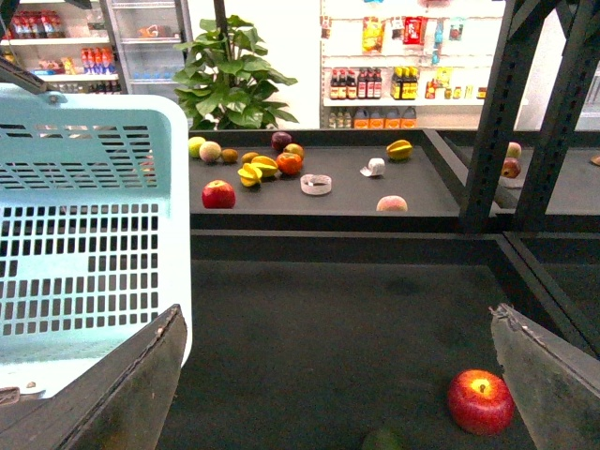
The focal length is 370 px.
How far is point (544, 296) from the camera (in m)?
0.653
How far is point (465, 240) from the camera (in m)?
0.800
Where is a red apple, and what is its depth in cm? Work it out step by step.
Position in the image: (217, 192)
Edges: (202, 194), (234, 194)
Span in the image = 234 - 202 = 32 px
True span ≈ 9.1 cm
Distance from the camera = focal length × true span / span in the image = 370 × 9.1 / 32 = 105.2 cm
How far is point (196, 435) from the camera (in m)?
0.514
